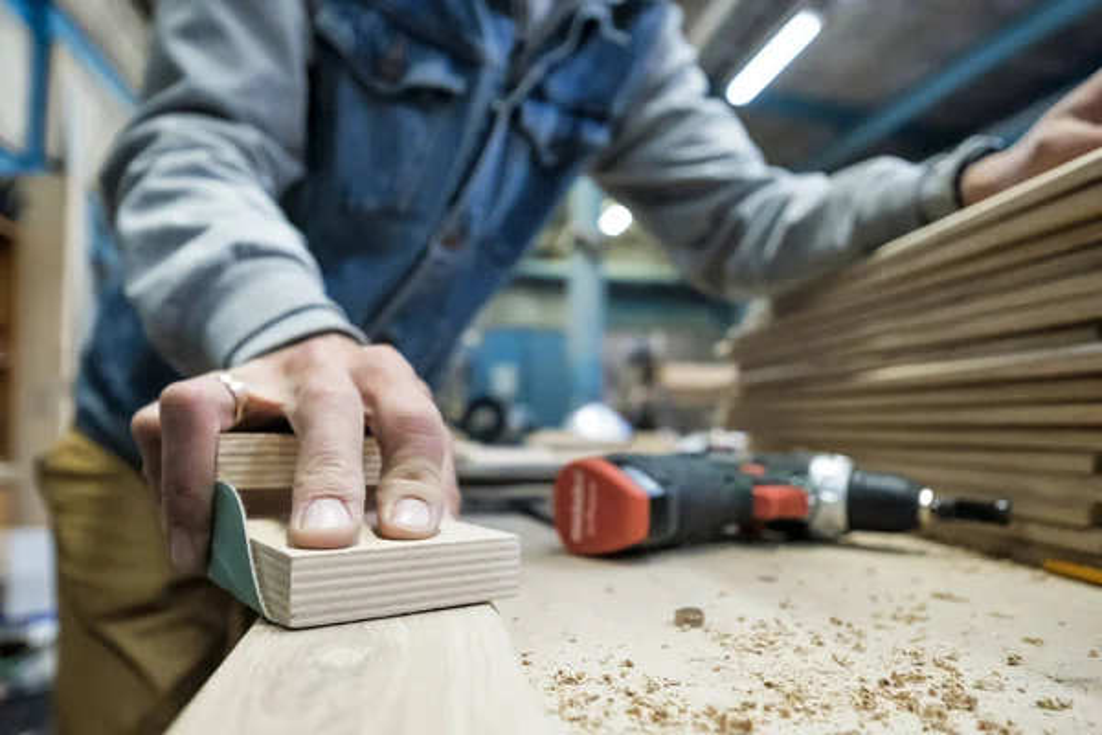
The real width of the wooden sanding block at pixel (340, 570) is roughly 6.1 centimetres.
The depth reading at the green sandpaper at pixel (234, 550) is 30.0 centimetres.
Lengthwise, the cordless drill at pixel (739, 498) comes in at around 22.4 centimetres.
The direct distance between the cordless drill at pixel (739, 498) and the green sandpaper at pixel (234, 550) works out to 25.2 centimetres.
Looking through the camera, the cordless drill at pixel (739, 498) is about 44.8 centimetres away.
